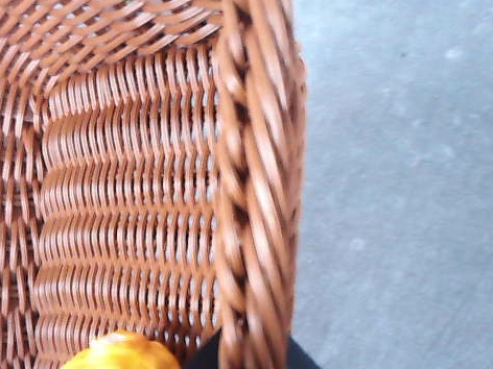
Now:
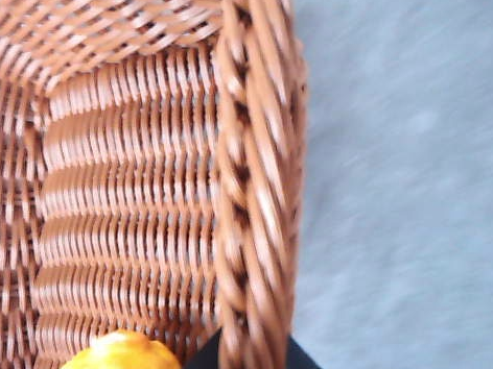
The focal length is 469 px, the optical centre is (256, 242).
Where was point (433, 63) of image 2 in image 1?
[366, 209]
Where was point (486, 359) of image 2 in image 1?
out of view
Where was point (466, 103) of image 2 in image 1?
[382, 238]
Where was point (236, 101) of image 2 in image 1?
moved
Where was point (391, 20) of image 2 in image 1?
[343, 176]
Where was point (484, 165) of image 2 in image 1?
[388, 278]
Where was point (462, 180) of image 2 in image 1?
[375, 285]
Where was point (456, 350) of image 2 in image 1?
out of view
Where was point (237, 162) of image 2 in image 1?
moved
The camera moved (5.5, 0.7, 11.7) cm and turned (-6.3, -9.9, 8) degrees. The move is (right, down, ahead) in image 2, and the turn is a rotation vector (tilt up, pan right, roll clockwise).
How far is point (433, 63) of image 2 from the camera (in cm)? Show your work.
Match in image 1: (366, 209)
Lens distortion: small
Without the rotation = (366, 209) rotated by (6.3, 9.9, -8) degrees = (448, 131)
Shift in y = 131 - 63 = 68 px
Pixels from centre = 131 - 242 = -111 px
Depth = (focal length × move down - pixels from centre × move ahead) / shift = (469 × 0.7 - (-111) × 11.7) / 68 = (328.3 - (-1298.7)) / 68 = 1627 / 68 = 23.9 cm
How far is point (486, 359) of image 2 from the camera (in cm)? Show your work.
Match in image 1: out of view, so can't triangulate
Depth by eye ≈ 21.2 cm
